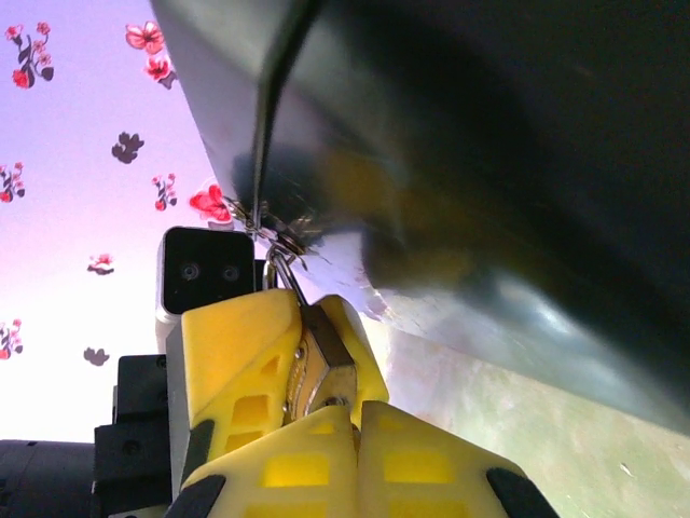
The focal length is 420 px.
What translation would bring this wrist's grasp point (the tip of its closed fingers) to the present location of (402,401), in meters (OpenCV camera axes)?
(0.050, 0.099, 0.308)

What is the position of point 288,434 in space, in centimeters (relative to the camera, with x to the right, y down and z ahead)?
(-1.1, 3.2, 7.6)

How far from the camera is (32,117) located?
28.08 inches

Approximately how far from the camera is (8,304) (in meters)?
0.707

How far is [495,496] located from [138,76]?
871mm

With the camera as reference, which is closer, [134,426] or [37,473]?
[134,426]

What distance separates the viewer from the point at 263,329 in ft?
0.355

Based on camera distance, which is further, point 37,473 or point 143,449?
point 37,473

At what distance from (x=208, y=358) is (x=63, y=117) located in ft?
2.663

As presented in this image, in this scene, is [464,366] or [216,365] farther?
[464,366]

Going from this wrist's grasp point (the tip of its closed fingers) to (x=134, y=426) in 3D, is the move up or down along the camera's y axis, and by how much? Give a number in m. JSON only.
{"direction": "down", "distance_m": 0.023}

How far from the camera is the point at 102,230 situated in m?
0.734

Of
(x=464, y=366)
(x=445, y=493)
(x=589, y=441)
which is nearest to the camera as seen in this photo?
(x=445, y=493)

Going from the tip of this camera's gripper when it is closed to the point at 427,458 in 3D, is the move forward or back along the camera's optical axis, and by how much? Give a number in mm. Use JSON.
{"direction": "back", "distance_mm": 22}

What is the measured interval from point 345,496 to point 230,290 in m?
0.150

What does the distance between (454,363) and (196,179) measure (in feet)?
2.029

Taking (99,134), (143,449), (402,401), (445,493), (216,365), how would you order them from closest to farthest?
(445,493)
(216,365)
(143,449)
(402,401)
(99,134)

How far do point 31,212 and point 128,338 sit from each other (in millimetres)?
271

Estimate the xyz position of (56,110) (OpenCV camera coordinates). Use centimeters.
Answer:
(-50.5, -25.8, 72.0)

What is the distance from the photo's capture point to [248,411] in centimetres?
11.2

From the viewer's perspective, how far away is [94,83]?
0.730 m

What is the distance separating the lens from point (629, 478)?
16.2 cm

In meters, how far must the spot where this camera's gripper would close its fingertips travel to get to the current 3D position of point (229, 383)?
0.034

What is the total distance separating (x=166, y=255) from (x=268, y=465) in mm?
139

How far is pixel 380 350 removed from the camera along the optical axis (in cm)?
48.4

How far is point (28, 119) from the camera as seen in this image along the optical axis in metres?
0.712

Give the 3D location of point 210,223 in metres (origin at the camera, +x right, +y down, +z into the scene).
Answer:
(-0.252, -0.066, 0.770)
